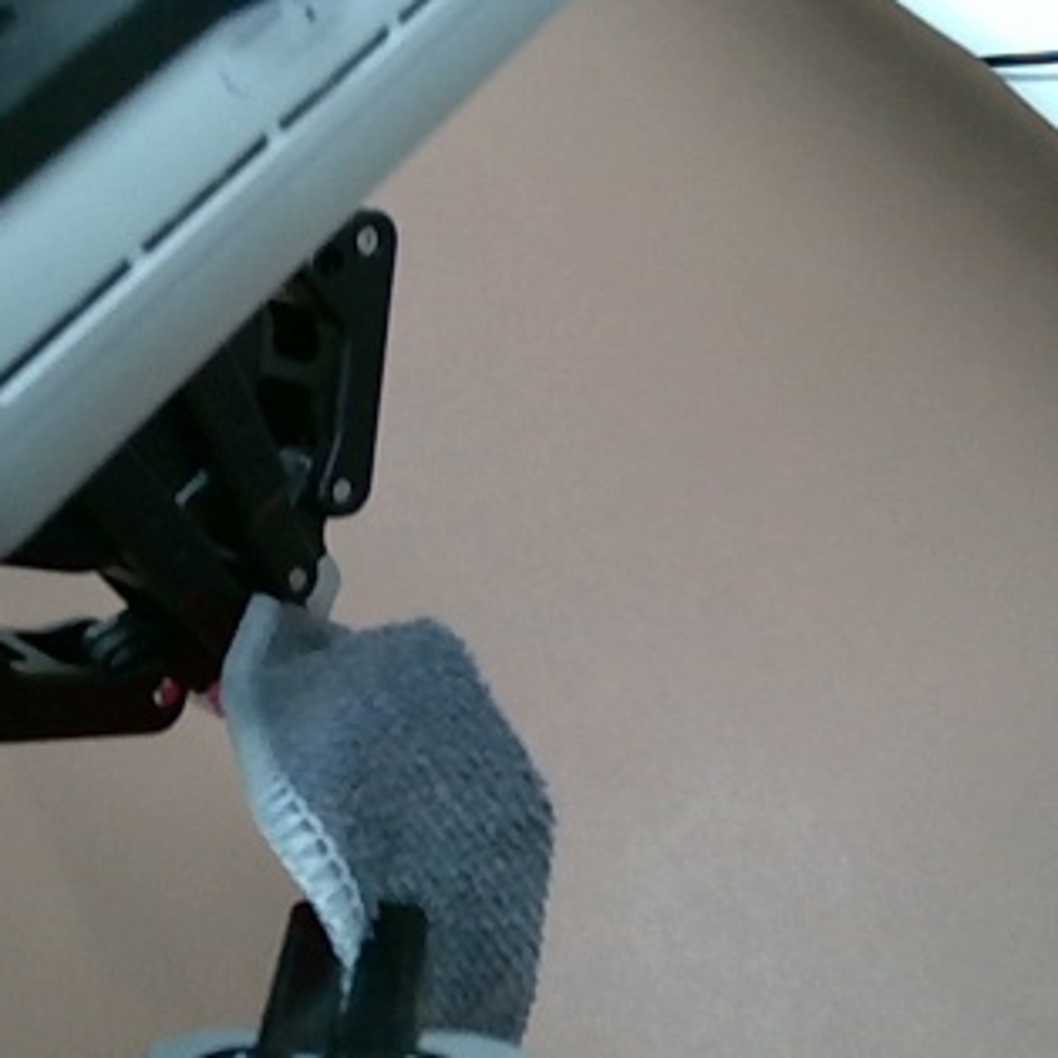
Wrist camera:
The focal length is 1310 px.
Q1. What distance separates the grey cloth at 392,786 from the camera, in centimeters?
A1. 16.0cm

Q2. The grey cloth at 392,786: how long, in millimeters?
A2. 62mm

